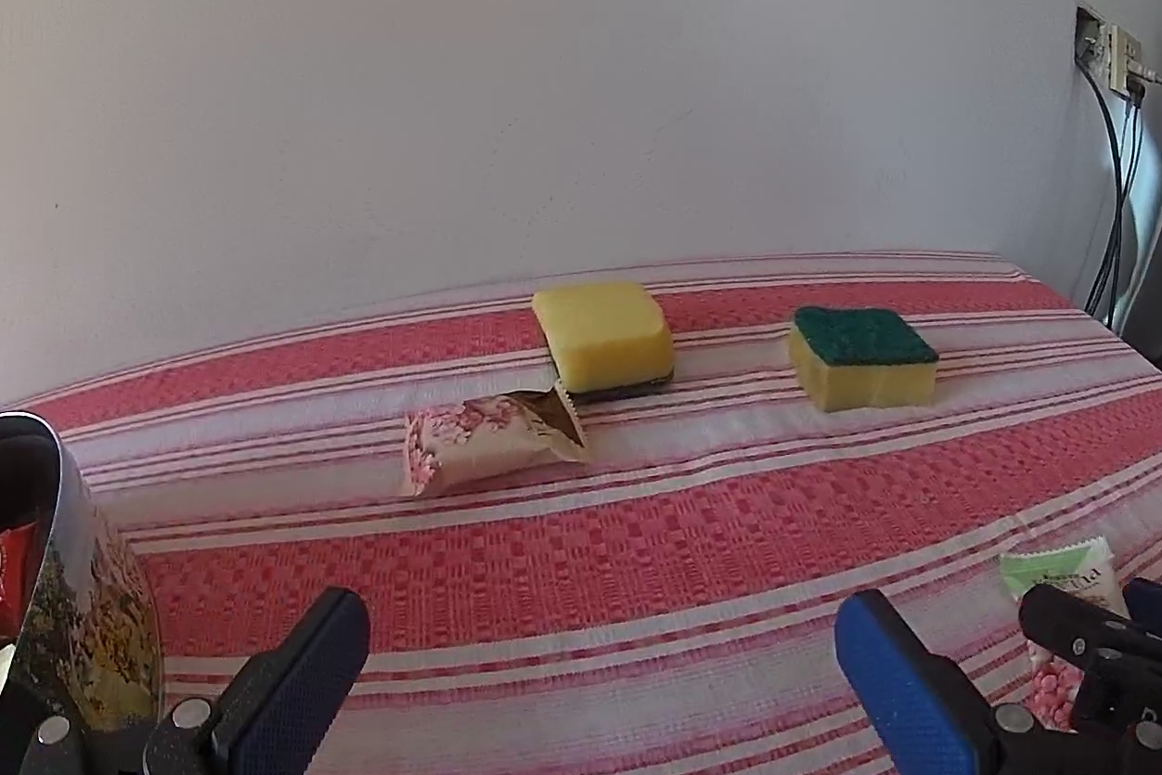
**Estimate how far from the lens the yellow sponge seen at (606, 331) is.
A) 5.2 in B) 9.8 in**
B)

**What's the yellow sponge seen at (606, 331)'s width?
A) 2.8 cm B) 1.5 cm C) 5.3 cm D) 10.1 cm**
C)

